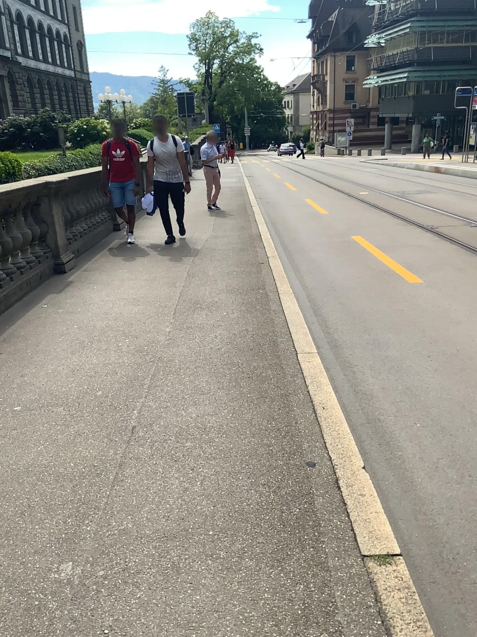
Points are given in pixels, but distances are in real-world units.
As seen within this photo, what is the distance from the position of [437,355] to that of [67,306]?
3.17 metres

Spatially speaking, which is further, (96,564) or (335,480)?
(335,480)

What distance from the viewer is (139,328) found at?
4.24m

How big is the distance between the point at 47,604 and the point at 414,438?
1.93 m

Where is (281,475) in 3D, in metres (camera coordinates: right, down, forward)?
(0.20, 0.74, 2.39)

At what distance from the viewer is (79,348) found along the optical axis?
12.6 feet

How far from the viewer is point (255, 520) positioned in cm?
211

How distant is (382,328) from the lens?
441 centimetres

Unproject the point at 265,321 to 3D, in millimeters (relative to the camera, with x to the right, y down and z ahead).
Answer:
(240, 80, 4477)

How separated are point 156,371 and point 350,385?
1281mm

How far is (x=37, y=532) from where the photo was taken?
2.05 metres

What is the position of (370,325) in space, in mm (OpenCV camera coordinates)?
(1126, 123, 4484)

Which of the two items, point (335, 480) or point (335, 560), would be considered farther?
point (335, 480)

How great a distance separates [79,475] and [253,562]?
0.93 meters

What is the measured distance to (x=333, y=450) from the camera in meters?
2.57

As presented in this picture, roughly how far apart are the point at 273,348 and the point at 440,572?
2098 mm

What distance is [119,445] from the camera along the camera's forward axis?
2631mm

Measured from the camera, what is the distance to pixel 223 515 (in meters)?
2.14

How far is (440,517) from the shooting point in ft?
7.32

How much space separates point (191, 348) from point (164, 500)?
170 centimetres
